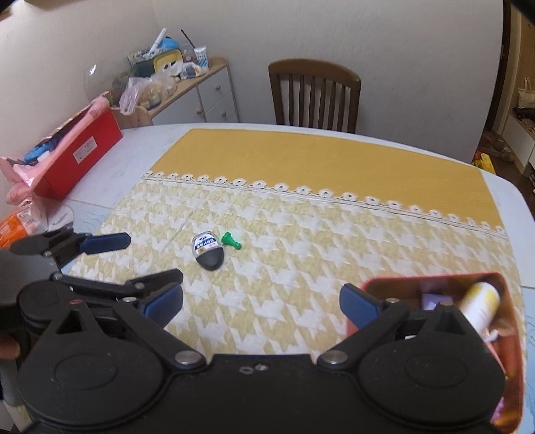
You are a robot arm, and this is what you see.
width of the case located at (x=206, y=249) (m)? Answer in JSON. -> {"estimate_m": 0.038}
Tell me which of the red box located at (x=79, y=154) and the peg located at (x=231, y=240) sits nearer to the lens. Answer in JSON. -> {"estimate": "peg"}
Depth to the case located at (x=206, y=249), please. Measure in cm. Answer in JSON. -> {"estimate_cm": 30.4}
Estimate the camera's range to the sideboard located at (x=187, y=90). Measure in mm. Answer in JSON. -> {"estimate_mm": 782}
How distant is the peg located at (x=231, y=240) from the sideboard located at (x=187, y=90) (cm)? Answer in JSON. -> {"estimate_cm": 73.4}
